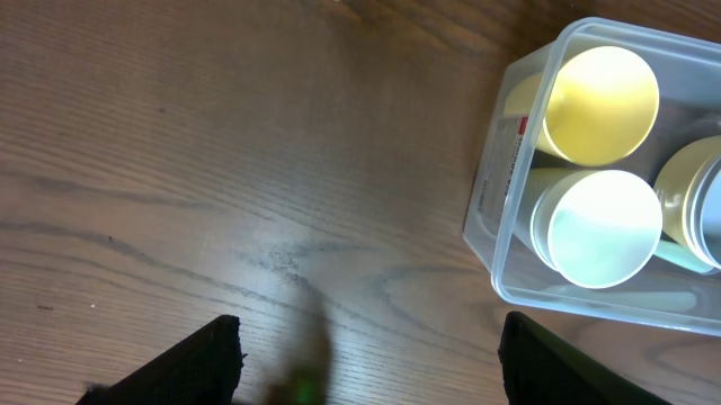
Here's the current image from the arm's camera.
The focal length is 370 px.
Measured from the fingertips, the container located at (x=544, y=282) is 22.8 cm away.
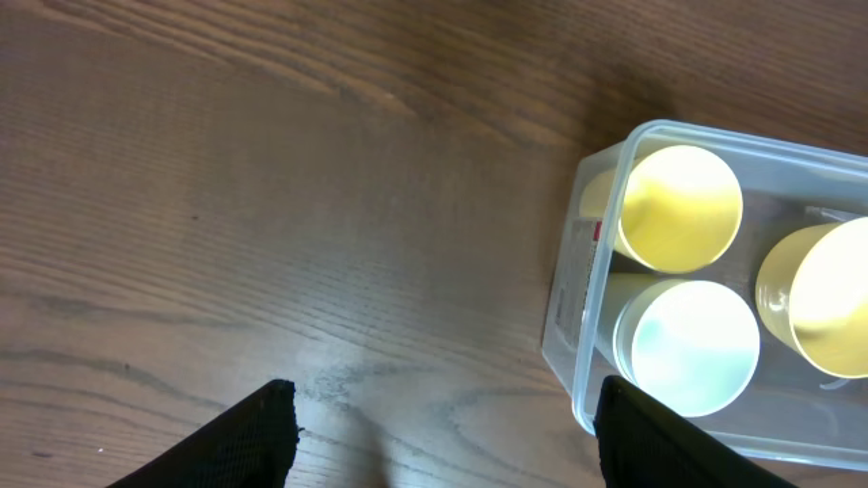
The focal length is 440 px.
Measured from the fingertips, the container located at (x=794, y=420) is 43.6 cm away.
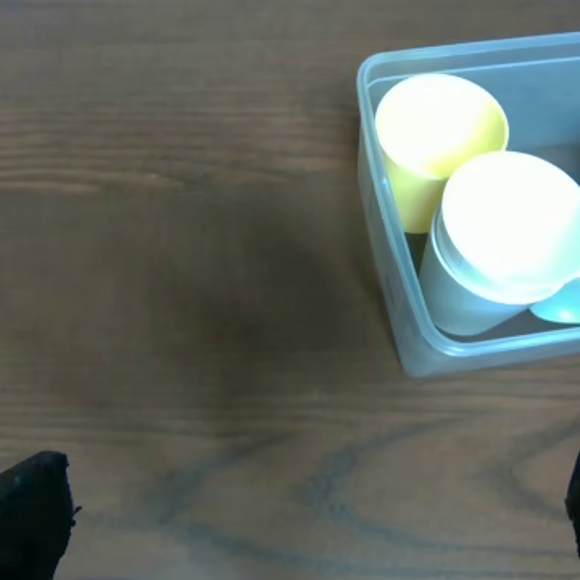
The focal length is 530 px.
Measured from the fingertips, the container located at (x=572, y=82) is 35.0 cm away.
